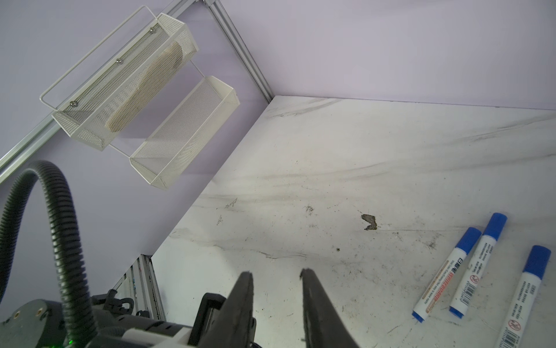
where is the small dark scrap located at (365,216) relative to the blue pen cap located at (470,238) in camera left/right, up/down, forward/back terms?
A) 3.8 inches to the left; 0.2 inches up; 3.7 inches forward
B) 3.8 inches to the right; 0.2 inches up; 3.7 inches forward
=> A
The small dark scrap: which way does the smooth blue cap located at (499,219) have to move to get there, right or left?
A) left
B) right
=> A
